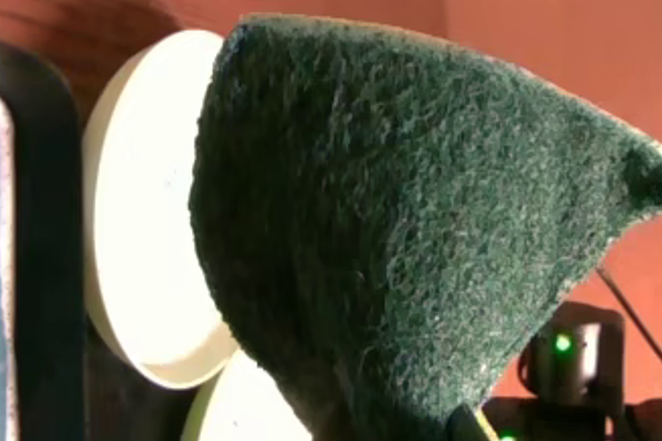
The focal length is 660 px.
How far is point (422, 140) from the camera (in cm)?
8.2
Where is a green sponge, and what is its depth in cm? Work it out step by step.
Pixel: (420, 189)
Endpoints: (201, 116), (518, 352)
Size in the image = √((518 - 201)² + (352 - 116)²) = 395 px
True size ≈ 5.4 cm
Distance from the camera = focal length · true size / size in the image = 660 · 5.4 / 395 = 9.0 cm
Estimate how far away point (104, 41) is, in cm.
35.0
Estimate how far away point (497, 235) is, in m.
0.085
